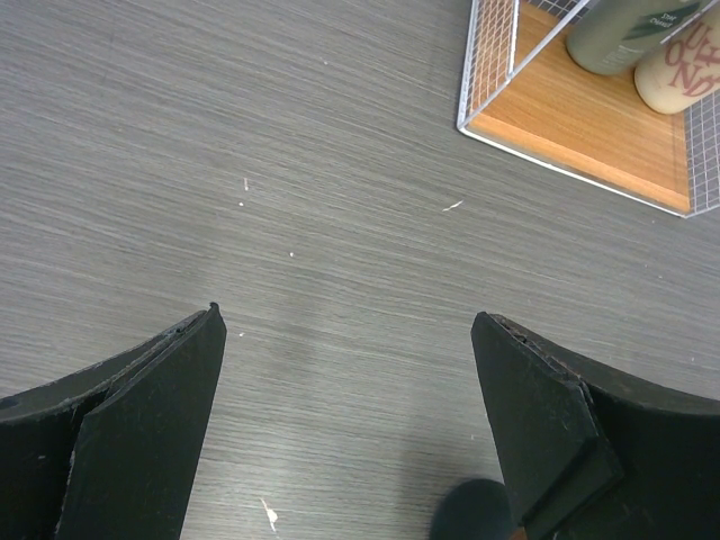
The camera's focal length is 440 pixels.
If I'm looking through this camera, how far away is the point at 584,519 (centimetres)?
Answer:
approx. 8.3 cm
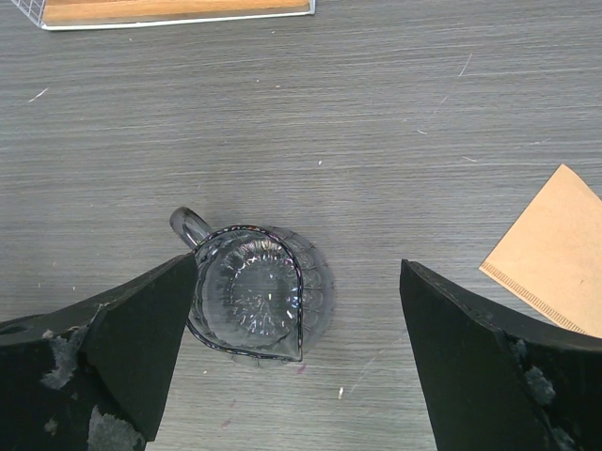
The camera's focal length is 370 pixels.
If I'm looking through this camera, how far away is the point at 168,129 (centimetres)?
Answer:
approx. 35.8 cm
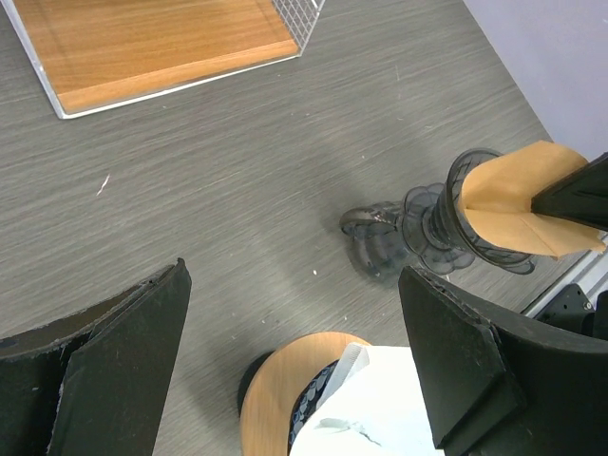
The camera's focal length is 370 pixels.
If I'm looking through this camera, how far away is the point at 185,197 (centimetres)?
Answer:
approx. 39.9 cm
